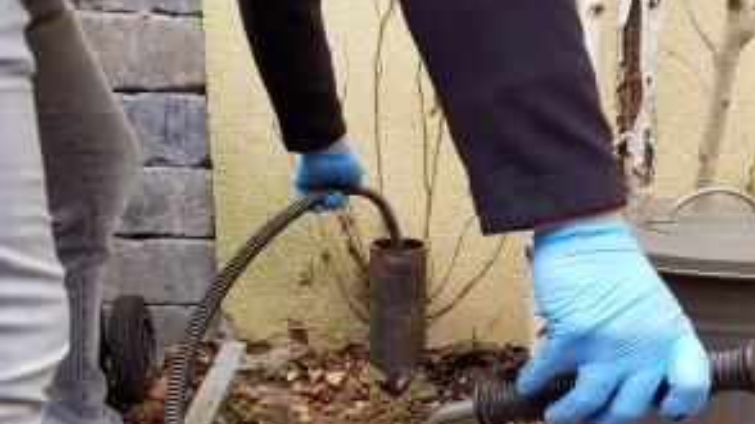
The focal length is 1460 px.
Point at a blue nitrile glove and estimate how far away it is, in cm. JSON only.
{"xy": [609, 330], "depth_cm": 137.1}
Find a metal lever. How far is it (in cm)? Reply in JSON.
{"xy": [532, 407], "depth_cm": 143.3}
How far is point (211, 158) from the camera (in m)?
3.032
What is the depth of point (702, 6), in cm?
291.1
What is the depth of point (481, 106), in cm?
135.1
